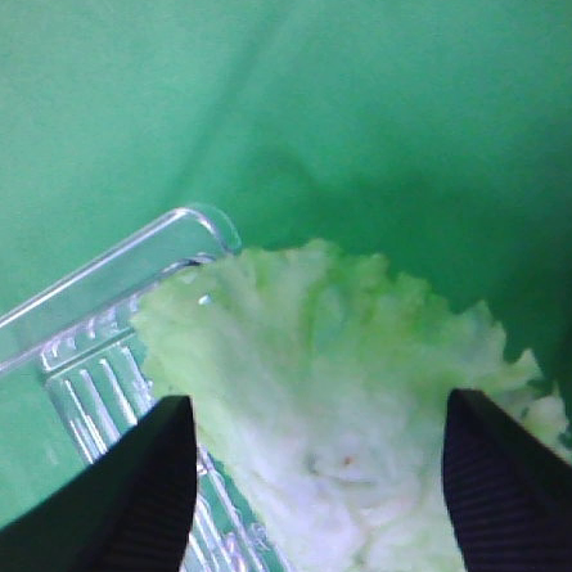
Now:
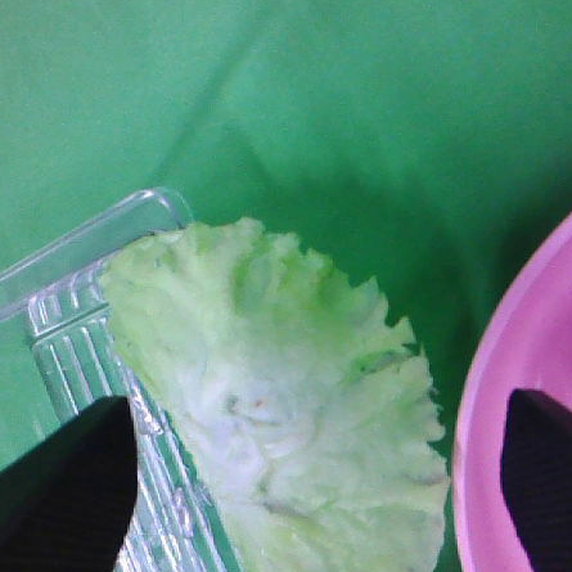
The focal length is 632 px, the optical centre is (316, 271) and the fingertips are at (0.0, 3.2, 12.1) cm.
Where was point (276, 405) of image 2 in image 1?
[370, 462]
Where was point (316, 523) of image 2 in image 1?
out of view
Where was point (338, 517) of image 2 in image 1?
out of view
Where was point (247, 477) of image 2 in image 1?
[339, 548]
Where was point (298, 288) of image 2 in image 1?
[388, 320]
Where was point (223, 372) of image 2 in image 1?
[298, 425]
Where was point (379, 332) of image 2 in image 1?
[496, 368]
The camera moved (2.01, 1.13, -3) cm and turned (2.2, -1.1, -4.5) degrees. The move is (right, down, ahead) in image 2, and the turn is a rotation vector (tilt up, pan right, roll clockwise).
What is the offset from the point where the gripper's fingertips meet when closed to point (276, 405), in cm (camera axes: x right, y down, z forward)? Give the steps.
In image 1: (370, 462)
Lens distortion: small
Without the rotation = (370, 462) rotated by (-2.2, 1.1, 4.5) degrees = (367, 493)
Shift in x = 367 - 276 = 91 px
Pixels from centre = 367 - 316 = 51 px
Depth = (focal length * move right - pixels from centre * move ahead) / shift = (632 * 2.01 - 51 * (-3)) / 91 = (1270.32 - (-153)) / 91 = 1423.32 / 91 = 15.6 cm
Right of the camera = (x - centre x) * depth / focal length = (276 - 316) * 15.6 / 632 = -1.0 cm
Down from the camera = (y - centre y) * depth / focal length = (405 - 271) * 15.6 / 632 = 3.3 cm
Offset = (right, down, depth) - fingertips = (-1.0, 3.3, 15.6) - (0.0, 3.2, 12.1) = (-1.0, 0.1, 3.5) cm
Is that point where the fingertips would close? no
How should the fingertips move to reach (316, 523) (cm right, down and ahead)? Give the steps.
In image 1: out of view, so can't triangulate
Estimated depth: about 15.6 cm
Right of the camera = (x - centre x) * depth / focal length = (316 - 316) * 15.6 / 632 = 0.0 cm
Down from the camera = (y - centre y) * depth / focal length = (523 - 271) * 15.6 / 632 = 6.2 cm
Offset = (right, down, depth) - fingertips = (0.0, 6.2, 15.6) - (0.0, 3.2, 12.1) = (0.0, 3.0, 3.5) cm
Is that point where the fingertips would close? no
